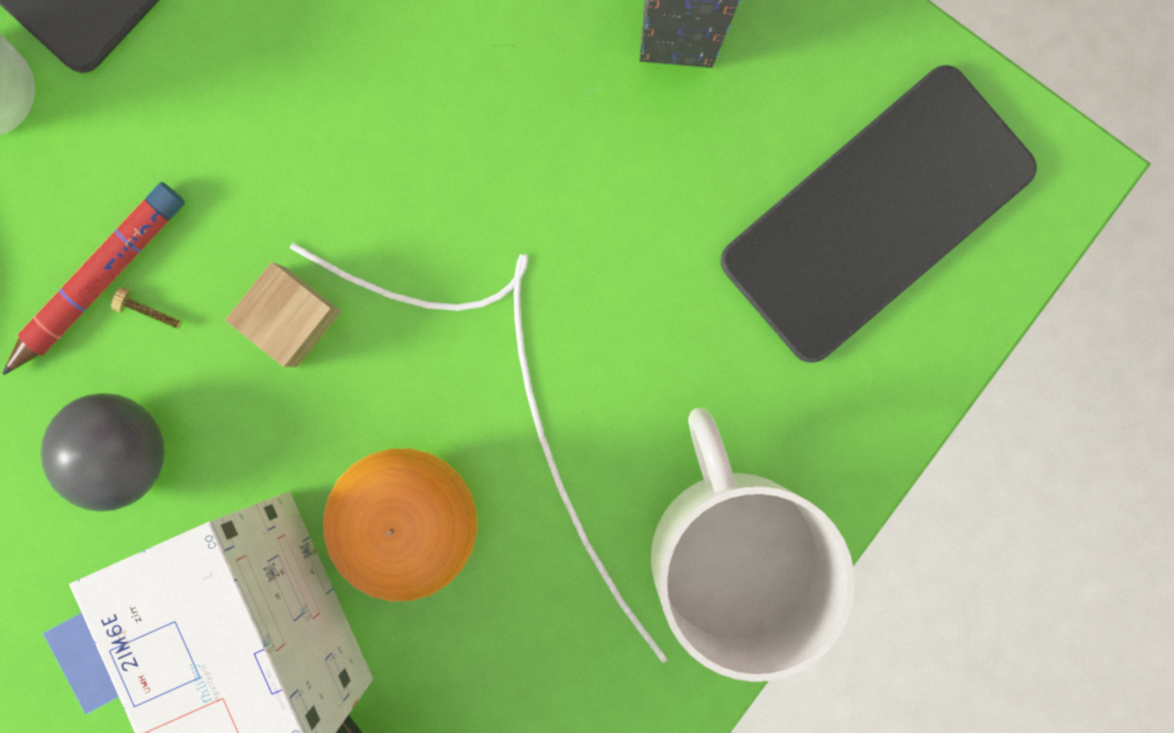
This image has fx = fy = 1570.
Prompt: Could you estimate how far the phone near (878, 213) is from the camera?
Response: about 771mm

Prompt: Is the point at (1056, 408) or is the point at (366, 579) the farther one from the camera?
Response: the point at (1056, 408)

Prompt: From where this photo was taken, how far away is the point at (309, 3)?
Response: about 780mm

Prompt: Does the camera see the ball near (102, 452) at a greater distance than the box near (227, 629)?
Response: yes

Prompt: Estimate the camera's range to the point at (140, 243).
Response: about 767mm

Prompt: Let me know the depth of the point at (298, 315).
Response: about 744mm

